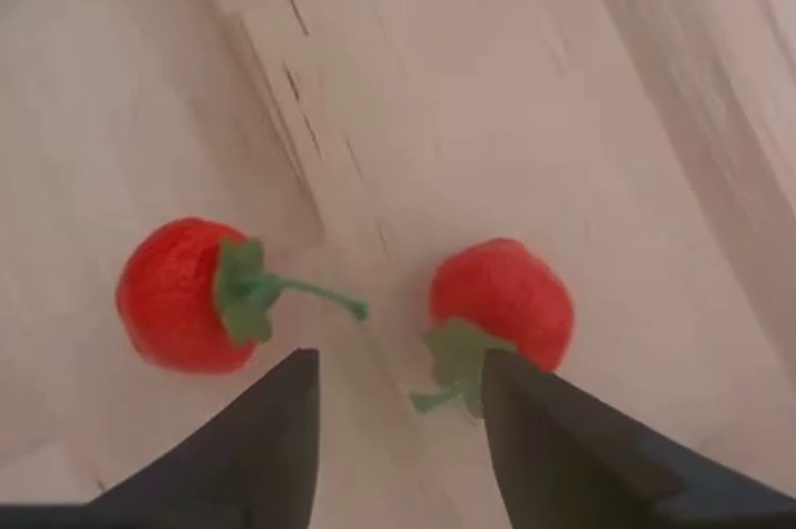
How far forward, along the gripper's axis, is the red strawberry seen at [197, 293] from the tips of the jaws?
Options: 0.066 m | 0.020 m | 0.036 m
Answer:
0.036 m
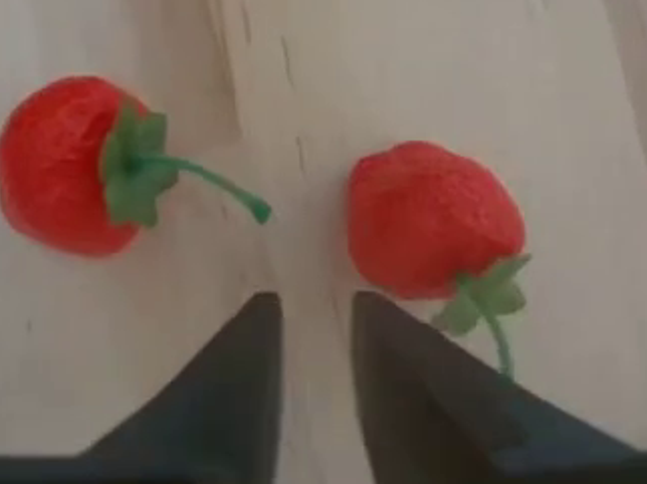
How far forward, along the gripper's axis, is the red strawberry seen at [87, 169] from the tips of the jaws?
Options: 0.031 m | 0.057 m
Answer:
0.031 m
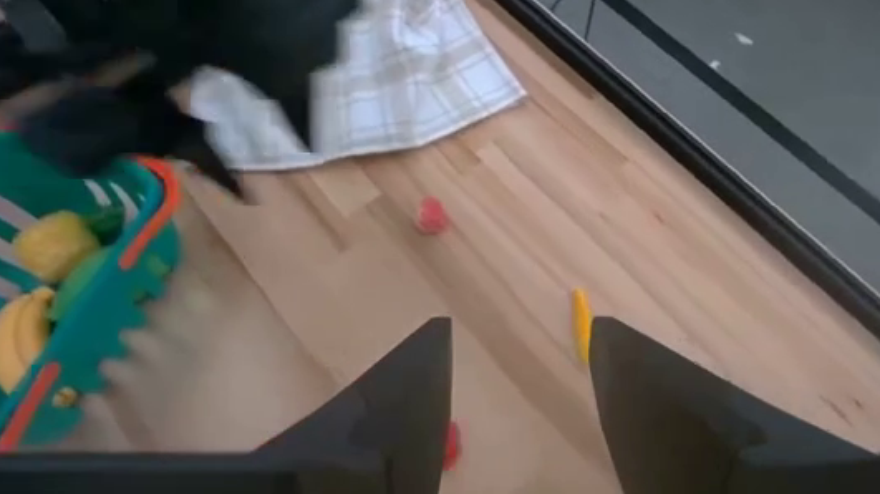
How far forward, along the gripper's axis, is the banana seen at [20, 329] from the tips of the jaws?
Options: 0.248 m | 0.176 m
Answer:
0.248 m
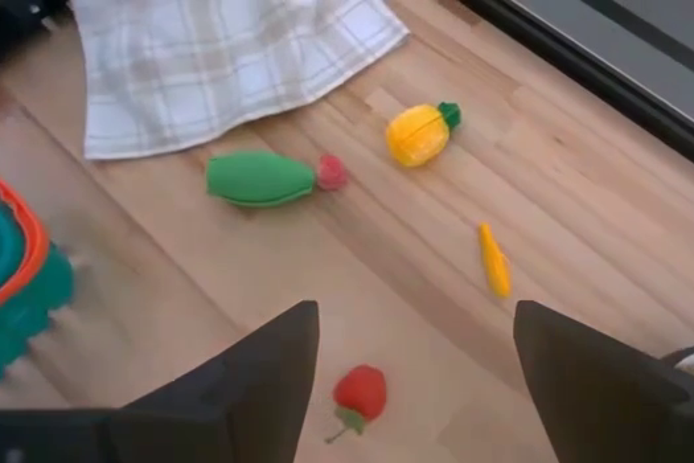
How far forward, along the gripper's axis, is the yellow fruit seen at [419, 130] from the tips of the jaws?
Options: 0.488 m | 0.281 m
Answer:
0.281 m
